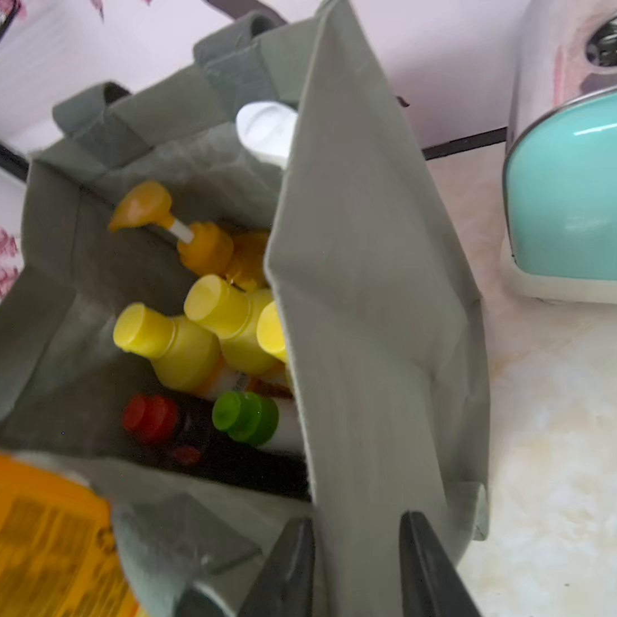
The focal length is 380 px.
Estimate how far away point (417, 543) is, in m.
0.081
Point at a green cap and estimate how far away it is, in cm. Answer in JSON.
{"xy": [245, 416], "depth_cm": 23.6}
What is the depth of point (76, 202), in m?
0.258
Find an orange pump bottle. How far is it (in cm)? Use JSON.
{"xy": [205, 245], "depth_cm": 25.7}
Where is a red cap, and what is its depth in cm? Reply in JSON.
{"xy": [149, 416], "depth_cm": 26.2}
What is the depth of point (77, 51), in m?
0.505
